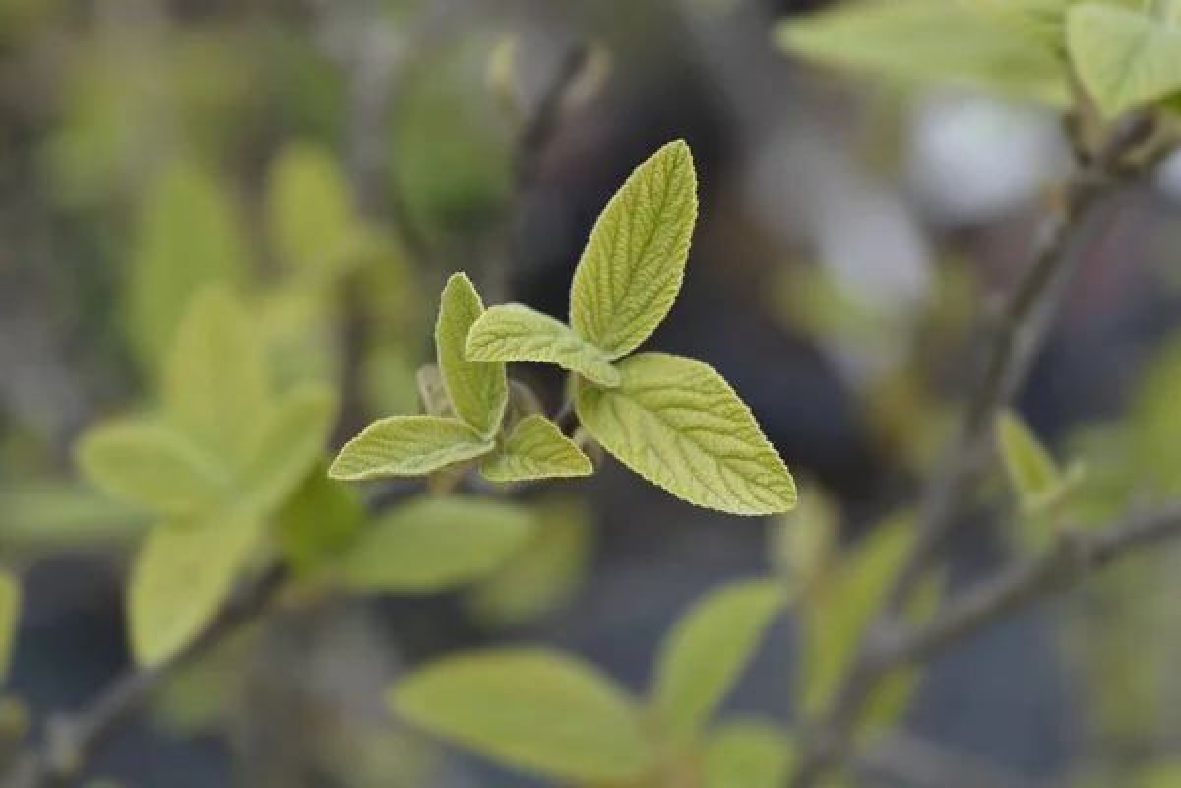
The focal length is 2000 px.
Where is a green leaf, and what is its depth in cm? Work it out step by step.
Position in the image: (530, 714)
Endpoints: (400, 682), (646, 743)
Apparent size = √((646 - 400)² + (743 - 682)²) = 253 px
True size ≈ 5.2 cm
Distance from the camera = focal length × true size / apparent size = 2000 × 5.2 / 253 = 41.1 cm
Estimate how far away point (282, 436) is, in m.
0.376
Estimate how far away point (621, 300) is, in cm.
29.9
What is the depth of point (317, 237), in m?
0.527
